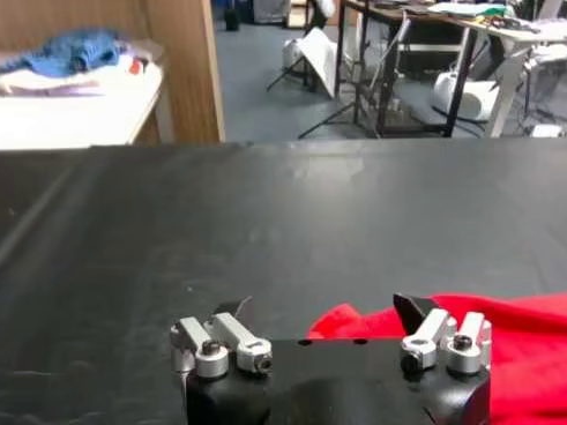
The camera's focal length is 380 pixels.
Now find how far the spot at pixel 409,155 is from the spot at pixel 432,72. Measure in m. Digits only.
3.740
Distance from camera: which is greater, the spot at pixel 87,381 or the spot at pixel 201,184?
spot at pixel 201,184
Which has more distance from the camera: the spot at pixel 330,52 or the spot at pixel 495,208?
spot at pixel 330,52
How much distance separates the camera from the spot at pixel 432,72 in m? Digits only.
3.775
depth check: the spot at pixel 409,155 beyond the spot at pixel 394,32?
No.
